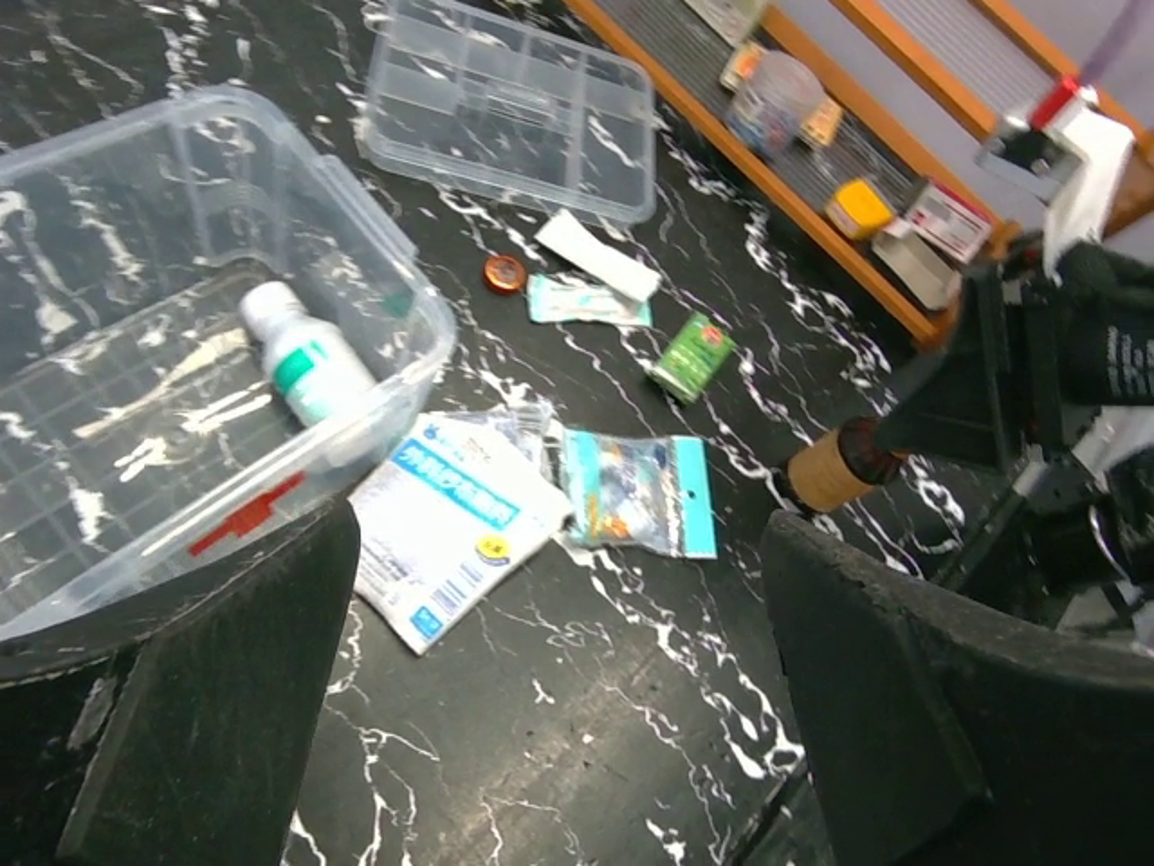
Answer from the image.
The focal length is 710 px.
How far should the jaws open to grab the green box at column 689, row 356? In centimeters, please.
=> Approximately 3.6 centimeters.
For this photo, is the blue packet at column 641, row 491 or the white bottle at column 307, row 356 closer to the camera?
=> Looks like the white bottle.
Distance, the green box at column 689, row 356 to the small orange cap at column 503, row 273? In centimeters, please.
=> Somewhere around 13.3 centimeters.
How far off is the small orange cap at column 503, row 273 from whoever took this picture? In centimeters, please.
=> 46.3 centimeters from the camera.
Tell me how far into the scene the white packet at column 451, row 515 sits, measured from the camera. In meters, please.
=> 0.373 meters, roughly.
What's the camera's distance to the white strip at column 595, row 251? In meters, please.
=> 0.486 meters from the camera.
